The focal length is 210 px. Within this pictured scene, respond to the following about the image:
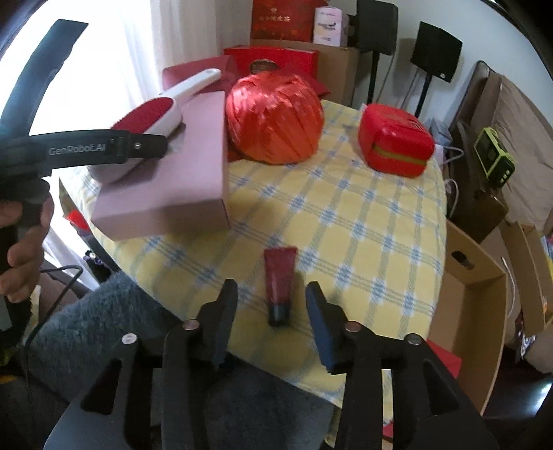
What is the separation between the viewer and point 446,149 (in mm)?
525

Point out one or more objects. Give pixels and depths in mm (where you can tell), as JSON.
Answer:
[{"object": "open cardboard box", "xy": [470, 304]}, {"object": "pink box", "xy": [194, 173], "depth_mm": 131}, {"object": "checked tablecloth", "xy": [363, 214], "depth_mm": 169}, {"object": "dark red tube", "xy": [279, 277], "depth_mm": 127}, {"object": "small red case", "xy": [394, 142], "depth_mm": 173}]

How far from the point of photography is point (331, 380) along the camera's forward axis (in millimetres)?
97

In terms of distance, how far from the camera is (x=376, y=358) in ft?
0.172

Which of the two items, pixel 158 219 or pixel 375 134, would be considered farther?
pixel 375 134

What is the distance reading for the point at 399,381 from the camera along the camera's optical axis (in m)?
0.047

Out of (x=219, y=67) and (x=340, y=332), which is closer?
(x=340, y=332)

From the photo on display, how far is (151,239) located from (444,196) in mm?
322

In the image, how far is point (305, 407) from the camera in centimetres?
12.4

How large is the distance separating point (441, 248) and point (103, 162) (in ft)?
0.912

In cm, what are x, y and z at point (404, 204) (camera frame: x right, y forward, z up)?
(13.0, 17.9, 2.3)

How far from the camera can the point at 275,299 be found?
0.120 metres

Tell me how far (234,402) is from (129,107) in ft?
2.197

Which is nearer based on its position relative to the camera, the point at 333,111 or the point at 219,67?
the point at 219,67

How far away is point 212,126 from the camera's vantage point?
0.155 m

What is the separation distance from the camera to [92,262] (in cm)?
56.1

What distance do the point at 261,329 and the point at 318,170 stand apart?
0.152m

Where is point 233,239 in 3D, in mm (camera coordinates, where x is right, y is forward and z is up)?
(-29, 153, -8)
